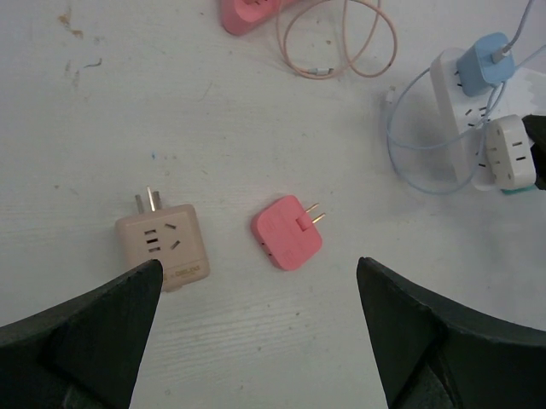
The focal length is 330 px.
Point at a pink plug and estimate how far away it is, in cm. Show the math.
Position in the image: (285, 230)
Opposite edges: (274, 203), (310, 257)
Size in the image = sqrt((310 - 274)**2 + (257 - 203)**2) = 65 px
Actual size ~ 6.5 cm
Distance from the camera = focal length * actual size / size in the image = 330 * 6.5 / 65 = 33.0 cm
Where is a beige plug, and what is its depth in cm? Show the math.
Position in the image: (164, 234)
Opposite edges: (123, 250), (198, 226)
Size in the image = sqrt((198 - 123)**2 + (250 - 226)**2) = 79 px
Actual size ~ 5.3 cm
Distance from the camera = focal length * actual size / size in the image = 330 * 5.3 / 79 = 22.1 cm
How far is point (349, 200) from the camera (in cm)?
37.8
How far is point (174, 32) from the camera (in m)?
0.31
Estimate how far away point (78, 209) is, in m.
0.26
